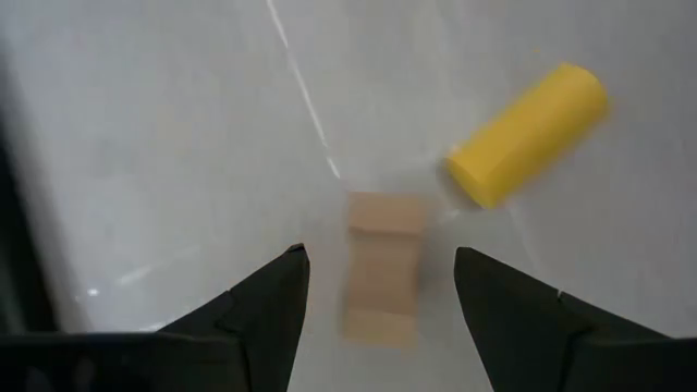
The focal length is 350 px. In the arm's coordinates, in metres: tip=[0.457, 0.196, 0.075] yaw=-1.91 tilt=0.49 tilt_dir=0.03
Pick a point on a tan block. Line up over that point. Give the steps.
Tan block: at (382, 265)
Spot straight below the gripper: (393, 255)
Error right in the image ~ -0.005 m
Error up in the image ~ -0.004 m
Image right, in the arm's axes = (cos(yaw), sin(yaw)) = (cos(-1.91), sin(-1.91)) = (-0.333, -0.943)
Image up, in the arm's axes = (-sin(yaw), cos(yaw)) = (0.943, -0.333)
Move = error right * image right + error up * image up = -0.005 * (-0.333, -0.943) + (-0.004) * (0.943, -0.333) = (-0.002, 0.006) m
Goal = tip + move = (0.457, 0.196) + (-0.002, 0.006) = (0.455, 0.202) m
Distance to move = sqrt((-0.002)**2 + 0.006**2) = 0.006 m
Lined up to begin with (within 0.02 m)? 0.006 < 0.02, so yes
